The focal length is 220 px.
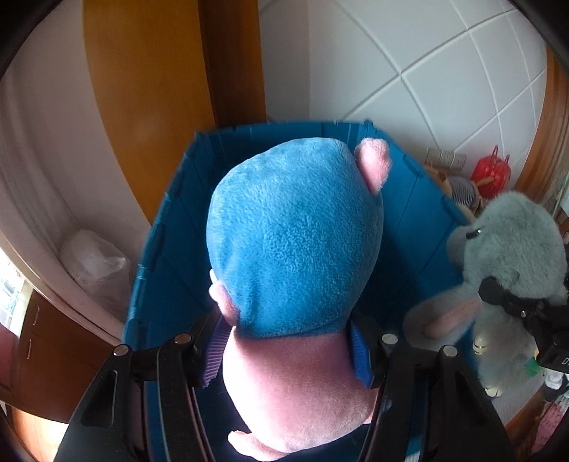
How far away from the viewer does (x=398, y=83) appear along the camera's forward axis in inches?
18.95

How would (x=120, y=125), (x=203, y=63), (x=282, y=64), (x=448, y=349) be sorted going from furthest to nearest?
(x=282, y=64) > (x=120, y=125) > (x=203, y=63) > (x=448, y=349)

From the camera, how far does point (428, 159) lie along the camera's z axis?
68.5 cm

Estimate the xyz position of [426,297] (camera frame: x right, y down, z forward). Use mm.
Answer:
(233, 94, 294)

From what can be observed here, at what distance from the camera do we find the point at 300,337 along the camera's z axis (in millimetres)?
87

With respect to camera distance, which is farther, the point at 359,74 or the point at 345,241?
the point at 359,74

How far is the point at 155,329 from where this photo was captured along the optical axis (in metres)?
0.167

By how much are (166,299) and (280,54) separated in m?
0.605

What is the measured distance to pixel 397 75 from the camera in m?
0.460

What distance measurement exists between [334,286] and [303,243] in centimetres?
2.0

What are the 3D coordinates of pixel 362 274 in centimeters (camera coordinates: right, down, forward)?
(3.3, 1.5, 8.8)

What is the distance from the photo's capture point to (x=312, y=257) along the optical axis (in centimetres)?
8.0

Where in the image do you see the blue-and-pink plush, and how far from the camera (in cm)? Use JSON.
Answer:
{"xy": [295, 230], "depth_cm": 8.0}

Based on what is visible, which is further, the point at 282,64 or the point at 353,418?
the point at 282,64

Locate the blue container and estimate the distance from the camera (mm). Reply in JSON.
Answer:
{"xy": [419, 227], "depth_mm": 312}

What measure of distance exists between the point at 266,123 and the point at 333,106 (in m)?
0.255

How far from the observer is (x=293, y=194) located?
0.274ft

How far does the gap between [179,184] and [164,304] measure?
174 mm

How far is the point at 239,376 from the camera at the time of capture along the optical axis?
83mm
